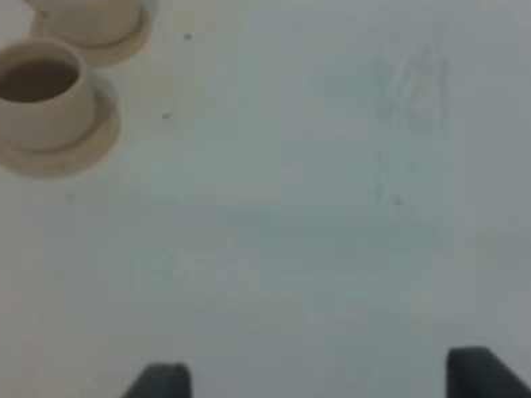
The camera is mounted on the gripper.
Along the line the hand is pointing, how far ahead of the fingertips does the tan saucer located at (62,162) lie (meters)? Answer in a sentence. Measured along the approach axis, the fingertips are short of the tan saucer located at (62,162) by 0.337 m.
The tan saucer located at (62,162), left of the hand or right of it? Answer in a sentence. To bring the tool in line with the tan saucer located at (62,162), nudge it left.
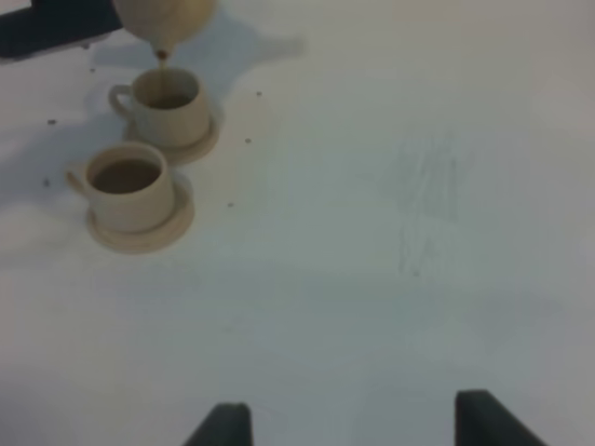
Along the line the hand is pointing, how far ahead of the fingertips does the tan saucer located at (158,238) lie (meters)? Answer in a sentence. Measured along the approach axis, the fingertips are short of the tan saucer located at (158,238) by 0.340 m.
The tan saucer located at (158,238), left of the hand or right of it? Answer in a sentence. To bring the tool in line with the tan saucer located at (158,238), nudge it left.
